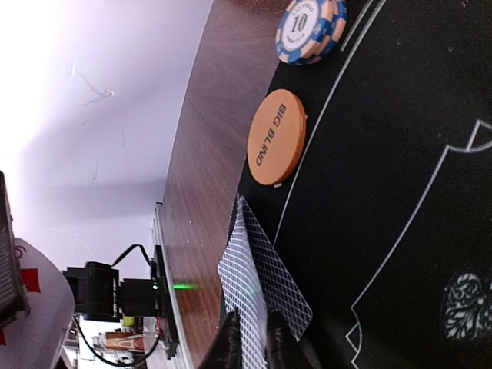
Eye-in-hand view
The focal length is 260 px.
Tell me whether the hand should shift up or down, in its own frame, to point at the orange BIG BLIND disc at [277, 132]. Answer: Go up.
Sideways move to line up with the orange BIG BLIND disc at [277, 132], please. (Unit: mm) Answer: About 11 mm right.
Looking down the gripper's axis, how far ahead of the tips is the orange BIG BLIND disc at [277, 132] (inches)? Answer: 2.3 in along the approach axis.
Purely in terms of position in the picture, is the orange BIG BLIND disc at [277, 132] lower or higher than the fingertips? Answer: The orange BIG BLIND disc at [277, 132] is higher in the picture.
